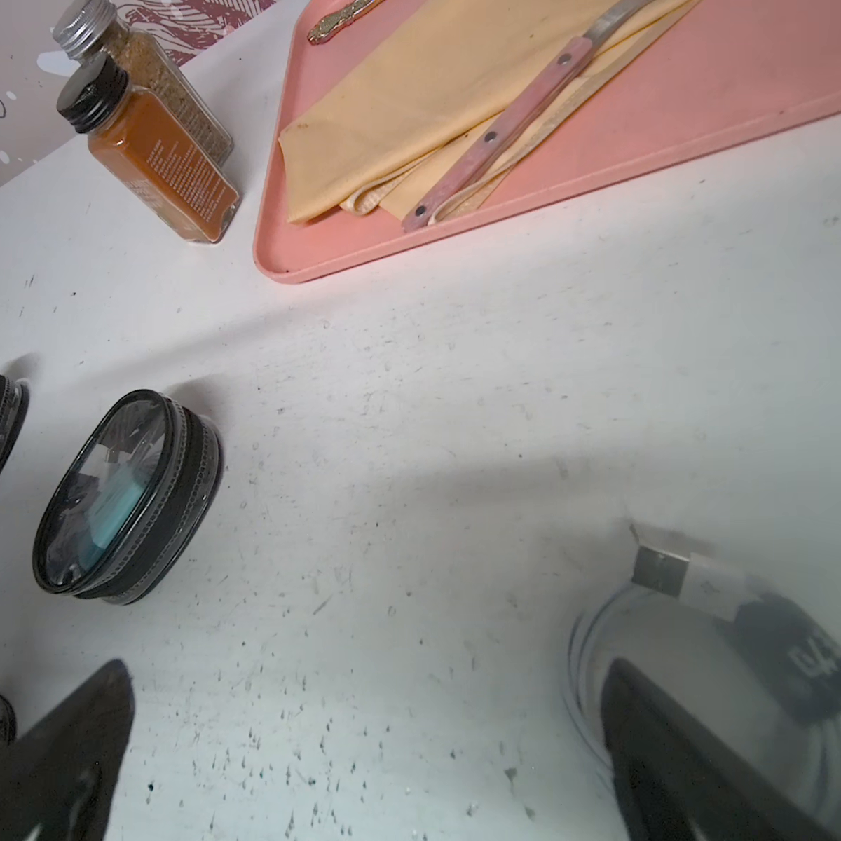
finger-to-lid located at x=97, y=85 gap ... 12.2 inches.
